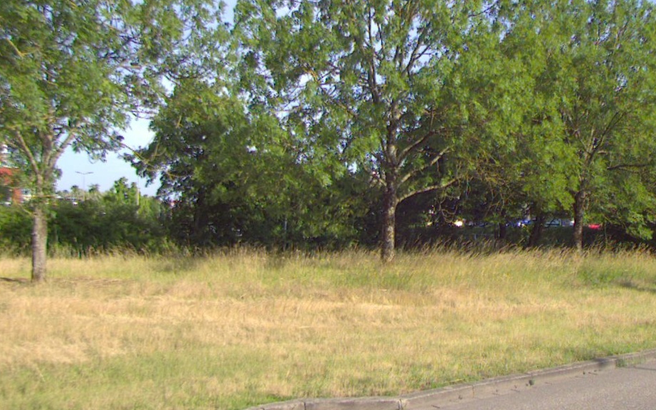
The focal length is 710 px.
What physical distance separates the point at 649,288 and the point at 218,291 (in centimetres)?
1134

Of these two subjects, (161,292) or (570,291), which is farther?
(570,291)

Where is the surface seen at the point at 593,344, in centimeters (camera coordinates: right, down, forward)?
(358, 181, 919)

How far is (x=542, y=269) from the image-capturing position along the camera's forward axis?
1755 centimetres

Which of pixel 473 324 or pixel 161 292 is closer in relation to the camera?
pixel 473 324

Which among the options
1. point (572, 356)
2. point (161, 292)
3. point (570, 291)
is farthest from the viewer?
point (570, 291)

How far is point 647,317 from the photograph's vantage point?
1229 centimetres

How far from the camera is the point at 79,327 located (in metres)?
9.88

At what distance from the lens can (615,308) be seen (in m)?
13.8

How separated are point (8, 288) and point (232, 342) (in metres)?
5.82

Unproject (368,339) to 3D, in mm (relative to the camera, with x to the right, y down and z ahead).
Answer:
(580, 1841, 9907)

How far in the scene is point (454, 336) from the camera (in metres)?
10.5

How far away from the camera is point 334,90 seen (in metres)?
17.9

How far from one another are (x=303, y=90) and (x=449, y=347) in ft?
28.5

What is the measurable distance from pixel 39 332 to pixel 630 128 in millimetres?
21970

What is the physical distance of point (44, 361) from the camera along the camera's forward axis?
8.08 metres

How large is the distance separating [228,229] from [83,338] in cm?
2104

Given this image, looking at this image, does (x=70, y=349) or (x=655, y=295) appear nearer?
(x=70, y=349)

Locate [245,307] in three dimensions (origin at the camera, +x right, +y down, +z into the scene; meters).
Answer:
(-1.40, 1.71, 12.31)

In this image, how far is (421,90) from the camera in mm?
16290

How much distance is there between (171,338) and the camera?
375 inches

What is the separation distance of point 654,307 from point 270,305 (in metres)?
8.40

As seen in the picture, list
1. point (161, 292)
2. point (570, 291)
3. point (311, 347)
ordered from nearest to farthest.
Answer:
point (311, 347)
point (161, 292)
point (570, 291)
